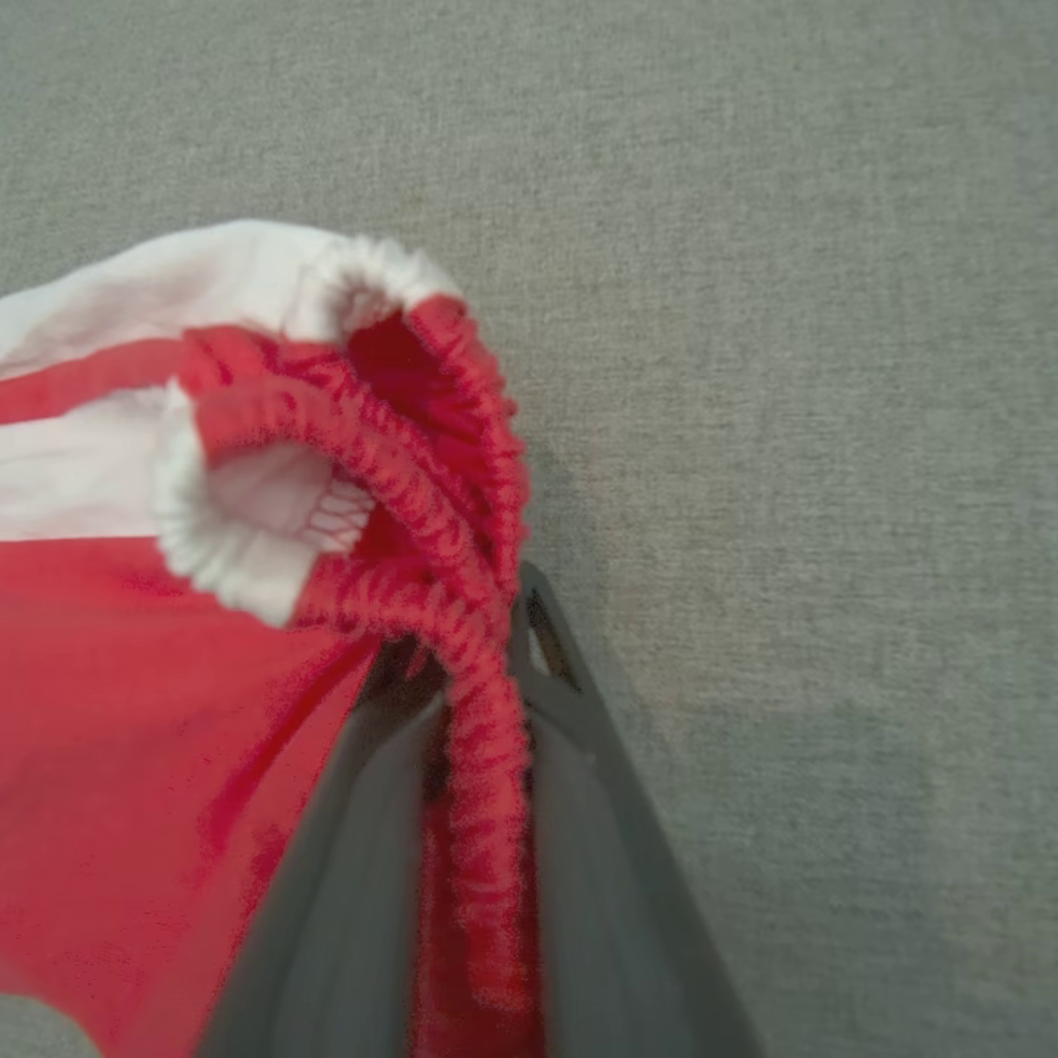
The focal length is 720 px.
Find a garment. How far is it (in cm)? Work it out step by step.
Position in the image: (21, 567)
Edge pixels: (16, 295), (22, 993)
Size in pixels = sqrt((22 - 16)**2 + (993 - 295)**2) = 698 px
True size ~ 15.3 cm
Distance = focal length * true size / size in pixels = 720 * 15.3 / 698 = 15.8 cm
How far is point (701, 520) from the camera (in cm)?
13.8
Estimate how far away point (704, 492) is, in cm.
13.9
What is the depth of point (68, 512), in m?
0.155
